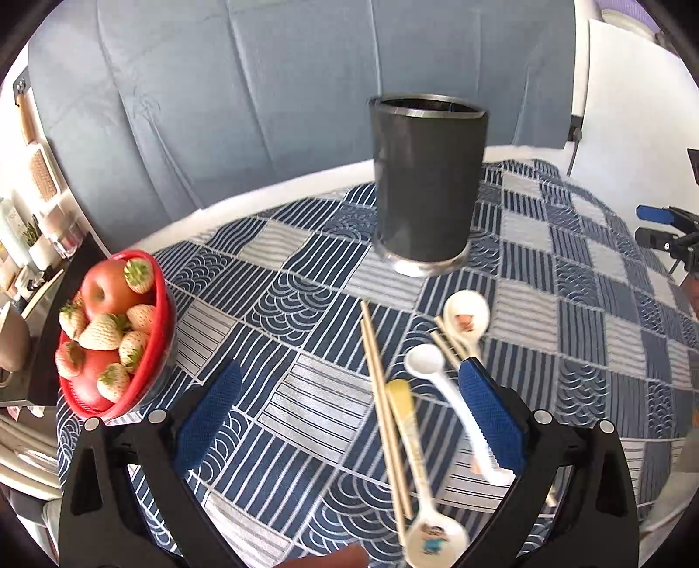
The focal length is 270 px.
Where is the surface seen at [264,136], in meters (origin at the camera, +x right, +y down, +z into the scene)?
(-0.131, -0.231, 0.358)

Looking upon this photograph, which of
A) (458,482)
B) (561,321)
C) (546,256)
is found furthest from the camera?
(546,256)

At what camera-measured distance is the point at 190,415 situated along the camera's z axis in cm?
6.8

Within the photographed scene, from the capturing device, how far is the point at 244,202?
417mm

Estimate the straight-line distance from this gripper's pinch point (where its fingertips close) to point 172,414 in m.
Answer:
0.09

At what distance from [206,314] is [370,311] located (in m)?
0.17

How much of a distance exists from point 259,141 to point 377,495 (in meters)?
0.46

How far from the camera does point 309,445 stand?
0.17m

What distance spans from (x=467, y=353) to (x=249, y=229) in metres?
0.31

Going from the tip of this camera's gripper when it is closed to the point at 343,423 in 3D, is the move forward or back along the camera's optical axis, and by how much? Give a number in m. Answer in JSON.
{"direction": "forward", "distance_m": 0.051}

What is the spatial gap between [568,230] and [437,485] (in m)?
0.38

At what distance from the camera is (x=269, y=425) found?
18.2 centimetres

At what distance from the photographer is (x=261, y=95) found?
0.31 metres

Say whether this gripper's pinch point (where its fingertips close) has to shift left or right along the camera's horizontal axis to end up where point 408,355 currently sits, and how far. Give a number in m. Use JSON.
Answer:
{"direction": "right", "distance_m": 0.049}

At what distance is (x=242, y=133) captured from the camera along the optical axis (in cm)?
34.2

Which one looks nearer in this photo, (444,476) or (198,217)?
(444,476)

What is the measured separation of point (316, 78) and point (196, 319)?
36.8 centimetres

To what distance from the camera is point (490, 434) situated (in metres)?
0.07

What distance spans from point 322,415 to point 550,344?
0.707ft

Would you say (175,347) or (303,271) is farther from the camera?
(303,271)

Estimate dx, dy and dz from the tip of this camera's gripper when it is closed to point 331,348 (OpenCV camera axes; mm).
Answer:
(-14, 19, 94)

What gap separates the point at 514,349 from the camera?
202 mm

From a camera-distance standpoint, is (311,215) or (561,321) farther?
(311,215)

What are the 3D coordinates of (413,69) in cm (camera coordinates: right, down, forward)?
(10.8, -35.6, 32.8)

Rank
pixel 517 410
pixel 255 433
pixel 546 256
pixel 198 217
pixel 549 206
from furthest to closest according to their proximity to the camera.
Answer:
1. pixel 198 217
2. pixel 549 206
3. pixel 546 256
4. pixel 255 433
5. pixel 517 410

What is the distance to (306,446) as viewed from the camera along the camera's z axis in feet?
0.56

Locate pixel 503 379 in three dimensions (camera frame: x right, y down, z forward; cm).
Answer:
(12.8, 7.8, 18.5)
